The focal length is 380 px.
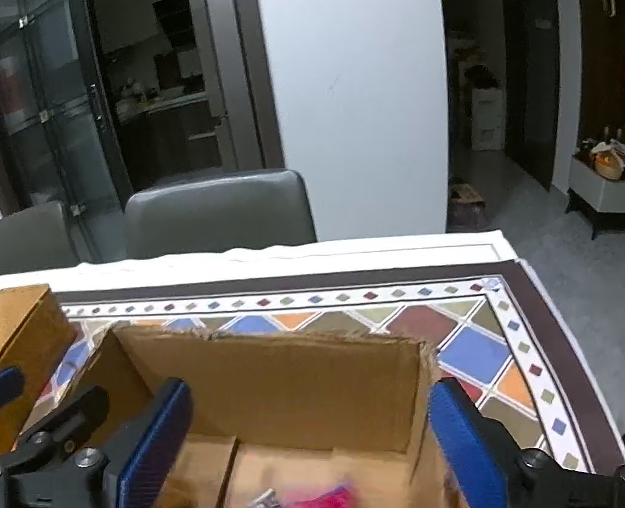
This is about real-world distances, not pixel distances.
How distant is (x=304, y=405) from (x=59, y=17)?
1.779 meters

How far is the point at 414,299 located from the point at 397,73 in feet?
3.115

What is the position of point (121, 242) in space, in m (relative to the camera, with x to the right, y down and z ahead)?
(-0.947, -0.070, 1.700)

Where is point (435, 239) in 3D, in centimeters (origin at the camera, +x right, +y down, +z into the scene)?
(19.9, -2.6, 59.0)

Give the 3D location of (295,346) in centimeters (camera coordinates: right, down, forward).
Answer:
(-1.0, 5.7, 22.7)

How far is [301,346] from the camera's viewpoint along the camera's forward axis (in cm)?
22.6

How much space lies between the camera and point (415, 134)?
123.8 cm

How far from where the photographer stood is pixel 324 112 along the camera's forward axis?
1221 mm

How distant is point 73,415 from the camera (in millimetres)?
115

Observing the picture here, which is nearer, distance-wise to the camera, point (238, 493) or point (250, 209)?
point (238, 493)

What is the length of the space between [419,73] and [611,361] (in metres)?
1.298

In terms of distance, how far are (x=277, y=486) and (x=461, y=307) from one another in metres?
0.306

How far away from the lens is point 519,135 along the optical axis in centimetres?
280.0

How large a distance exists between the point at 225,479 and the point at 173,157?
11.388 feet

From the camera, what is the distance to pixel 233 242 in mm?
657

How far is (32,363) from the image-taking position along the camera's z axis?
382mm

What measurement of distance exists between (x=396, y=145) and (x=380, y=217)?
29.1 centimetres

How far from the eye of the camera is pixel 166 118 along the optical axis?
314.0 cm

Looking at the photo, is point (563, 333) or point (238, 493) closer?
point (238, 493)

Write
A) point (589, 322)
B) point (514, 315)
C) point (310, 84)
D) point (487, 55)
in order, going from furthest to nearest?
point (487, 55) > point (589, 322) > point (310, 84) > point (514, 315)

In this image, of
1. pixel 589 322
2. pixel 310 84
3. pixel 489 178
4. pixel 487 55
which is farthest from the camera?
pixel 487 55

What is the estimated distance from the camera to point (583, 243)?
1743mm

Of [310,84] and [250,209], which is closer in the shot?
[250,209]
